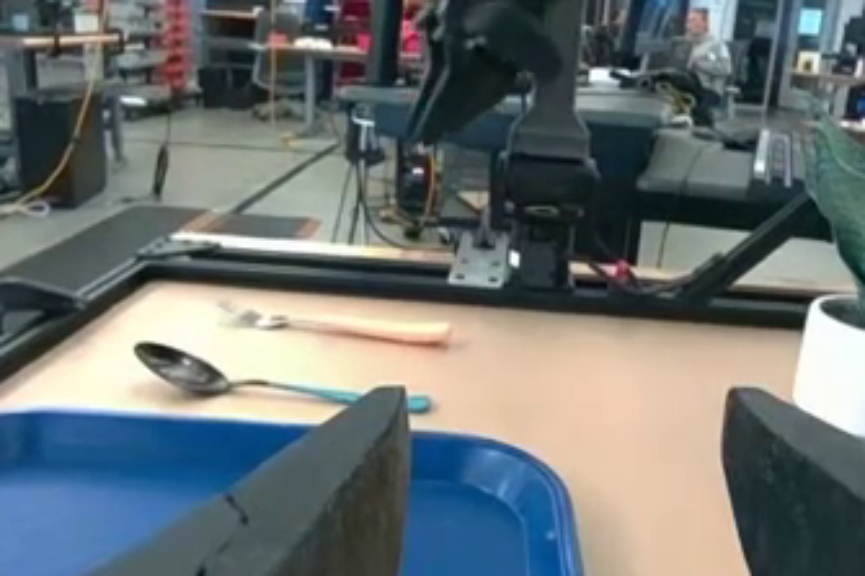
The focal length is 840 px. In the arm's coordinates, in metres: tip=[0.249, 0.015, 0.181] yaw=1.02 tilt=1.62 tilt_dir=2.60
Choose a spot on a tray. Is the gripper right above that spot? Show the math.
Tray: pixel (1, 499)
Spot straight below the gripper: below the picture
Gap right in the picture ~ -0.264 m
Gap up in the picture ~ 0.290 m
Picture right, in the arm's axes = (cos(yaw), sin(yaw)) = (cos(1.02), sin(1.02)) = (0.523, 0.852)
Picture up, in the arm's axes = (-sin(yaw), cos(yaw)) = (-0.852, 0.523)
Move = gap right * picture right + gap up * picture up = -0.264 * (0.523, 0.852) + 0.290 * (-0.852, 0.523) = (-0.385, -0.073) m
Goal = tip + move = (0.249, 0.015) + (-0.385, -0.073) = (-0.136, -0.058) m
Distance to move = sqrt((-0.385)**2 + (-0.073)**2) = 0.392 m
Lined up (within 0.02 m)? 0.392 >= 0.02, so no
